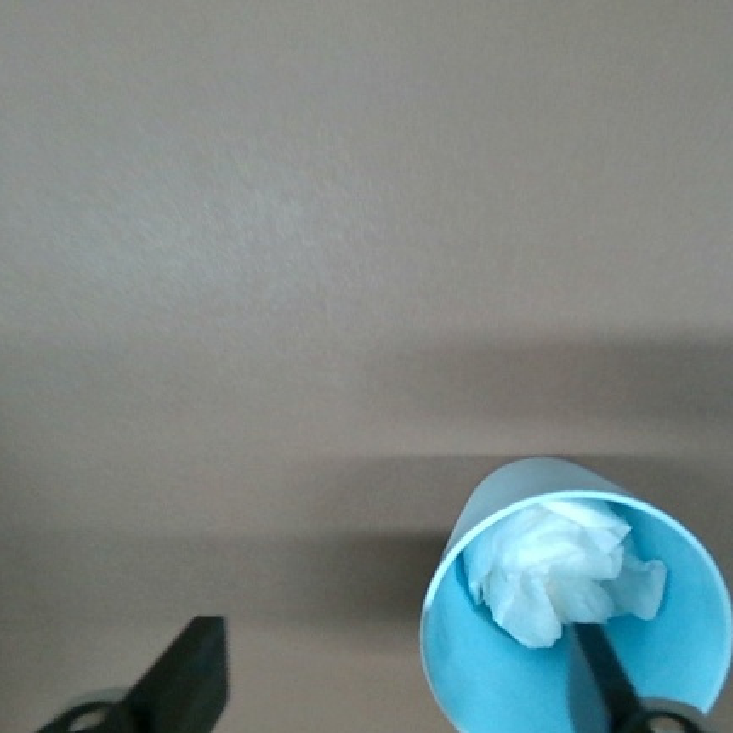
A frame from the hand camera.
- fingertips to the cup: 5 cm
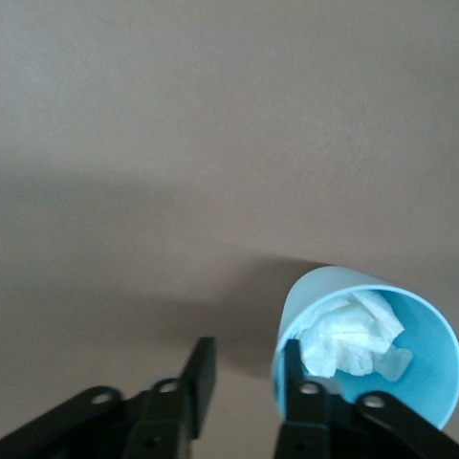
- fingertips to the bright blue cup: 8 cm
